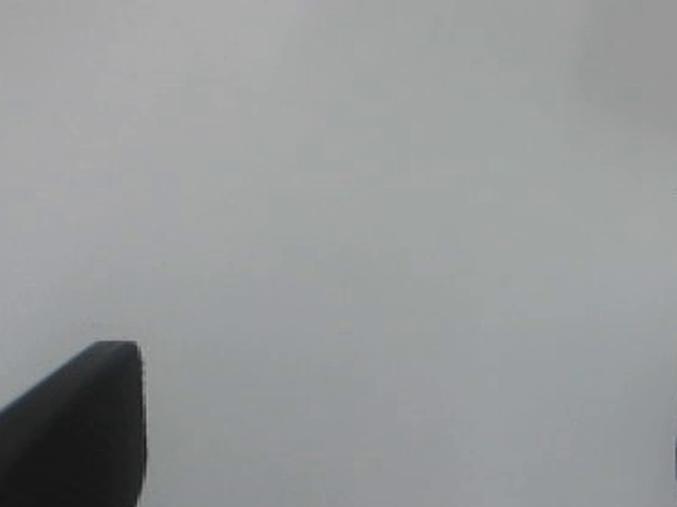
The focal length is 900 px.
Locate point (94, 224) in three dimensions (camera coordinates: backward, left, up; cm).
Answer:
(-45.4, 11.8, 1.5)

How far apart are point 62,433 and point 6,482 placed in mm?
11

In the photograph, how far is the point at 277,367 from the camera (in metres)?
0.40

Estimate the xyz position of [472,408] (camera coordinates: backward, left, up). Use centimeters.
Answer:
(-38.7, -5.7, -6.5)

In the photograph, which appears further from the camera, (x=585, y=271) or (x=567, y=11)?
(x=567, y=11)

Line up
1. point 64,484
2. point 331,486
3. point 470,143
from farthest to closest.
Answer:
point 470,143
point 331,486
point 64,484

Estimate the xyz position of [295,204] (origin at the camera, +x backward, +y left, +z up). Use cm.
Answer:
(-45.4, 2.2, 2.4)

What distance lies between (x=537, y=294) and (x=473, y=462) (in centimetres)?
8.5

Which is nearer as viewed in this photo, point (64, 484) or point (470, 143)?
point (64, 484)

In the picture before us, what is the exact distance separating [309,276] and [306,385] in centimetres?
5.5

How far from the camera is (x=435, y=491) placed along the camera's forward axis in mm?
369

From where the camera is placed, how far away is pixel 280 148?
1.559ft

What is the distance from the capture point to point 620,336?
1.313 feet

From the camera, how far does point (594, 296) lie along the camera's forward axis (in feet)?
1.35

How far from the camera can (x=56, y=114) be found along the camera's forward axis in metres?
0.50

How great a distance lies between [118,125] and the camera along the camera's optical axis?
492 mm

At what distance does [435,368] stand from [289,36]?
22.9 cm

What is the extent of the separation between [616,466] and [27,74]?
37.2 cm

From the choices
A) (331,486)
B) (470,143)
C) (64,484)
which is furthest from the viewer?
(470,143)

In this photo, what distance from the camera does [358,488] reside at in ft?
1.22

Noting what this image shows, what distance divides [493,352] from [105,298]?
0.18 meters

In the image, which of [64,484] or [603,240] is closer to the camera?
[64,484]

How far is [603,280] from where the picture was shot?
0.42 m
